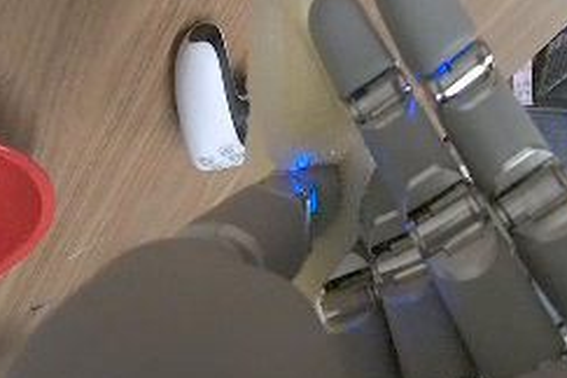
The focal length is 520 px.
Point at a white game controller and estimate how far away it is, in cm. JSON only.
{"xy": [211, 101], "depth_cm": 32.9}
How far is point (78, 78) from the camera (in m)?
0.307
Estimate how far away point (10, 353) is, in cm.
59.1
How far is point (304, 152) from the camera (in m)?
0.136
